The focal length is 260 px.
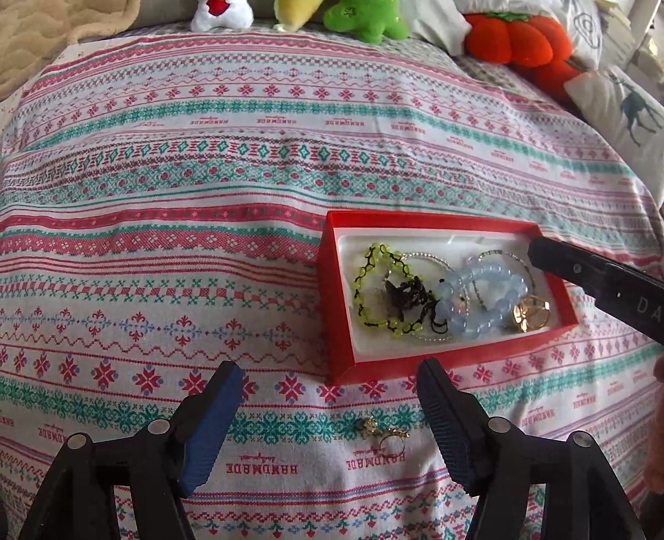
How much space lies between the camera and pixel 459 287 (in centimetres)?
18.9

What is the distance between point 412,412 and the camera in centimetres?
18.2

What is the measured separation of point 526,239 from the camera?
22.1 centimetres

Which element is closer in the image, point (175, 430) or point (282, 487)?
point (175, 430)

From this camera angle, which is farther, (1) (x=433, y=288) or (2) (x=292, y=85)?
(2) (x=292, y=85)

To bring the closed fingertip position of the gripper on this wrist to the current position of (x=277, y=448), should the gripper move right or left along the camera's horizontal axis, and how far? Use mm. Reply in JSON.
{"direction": "left", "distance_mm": 32}

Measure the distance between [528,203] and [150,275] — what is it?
394 millimetres

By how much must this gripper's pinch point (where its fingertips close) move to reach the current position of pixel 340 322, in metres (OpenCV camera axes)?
(0.005, -0.011, 0.034)

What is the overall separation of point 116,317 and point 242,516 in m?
0.145

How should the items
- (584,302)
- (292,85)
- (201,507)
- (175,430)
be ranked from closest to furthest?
(175,430)
(201,507)
(584,302)
(292,85)

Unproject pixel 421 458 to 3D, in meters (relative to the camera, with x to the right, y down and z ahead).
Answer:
(0.059, 0.117, 0.167)

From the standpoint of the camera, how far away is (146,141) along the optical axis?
22.8 centimetres

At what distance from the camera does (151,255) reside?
0.614 ft

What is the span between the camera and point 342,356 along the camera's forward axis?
0.159m

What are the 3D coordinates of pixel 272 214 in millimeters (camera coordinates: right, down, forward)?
(-45, -48, 221)

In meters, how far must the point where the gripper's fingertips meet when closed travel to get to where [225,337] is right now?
0.079

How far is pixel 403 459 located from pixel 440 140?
32.3cm

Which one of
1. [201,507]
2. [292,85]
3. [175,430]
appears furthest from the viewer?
[292,85]

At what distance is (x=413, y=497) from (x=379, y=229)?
0.594 feet

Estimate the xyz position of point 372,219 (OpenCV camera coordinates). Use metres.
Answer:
(0.026, -0.038, 0.193)

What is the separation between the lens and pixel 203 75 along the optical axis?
281mm

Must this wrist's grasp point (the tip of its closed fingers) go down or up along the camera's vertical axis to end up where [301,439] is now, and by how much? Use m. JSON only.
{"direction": "down", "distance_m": 0.060}

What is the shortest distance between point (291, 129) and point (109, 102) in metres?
0.246

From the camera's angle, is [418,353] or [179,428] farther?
[418,353]

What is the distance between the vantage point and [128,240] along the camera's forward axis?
189mm

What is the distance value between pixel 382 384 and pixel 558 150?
1.537 feet

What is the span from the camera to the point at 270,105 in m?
0.294
